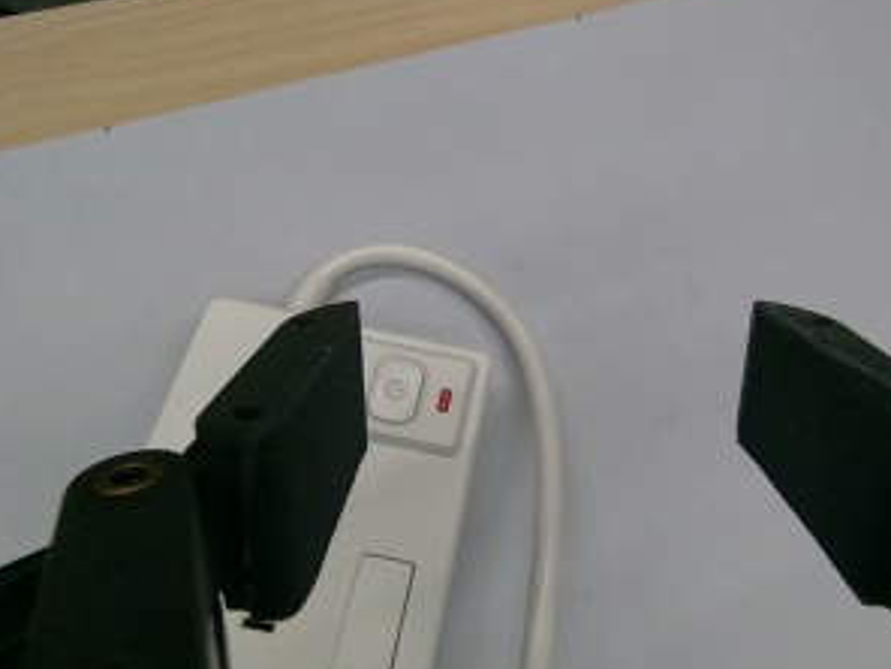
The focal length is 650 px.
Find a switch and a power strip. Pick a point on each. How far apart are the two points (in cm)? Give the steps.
Switch: at (380, 589), depth: about 16.0 cm
Power strip: at (350, 655), depth: about 15.3 cm
Offset in the image plane: about 1.4 cm
Depth offset = 16.0 - 15.3 = 0.7 cm
Distance = sqrt(offset in the image plane^2 + depth offset^2) = sqrt(1.4^2 + 0.7^2) = 1.6 cm
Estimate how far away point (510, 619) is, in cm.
18.2
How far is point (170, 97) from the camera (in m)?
0.28
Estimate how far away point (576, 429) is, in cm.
20.8
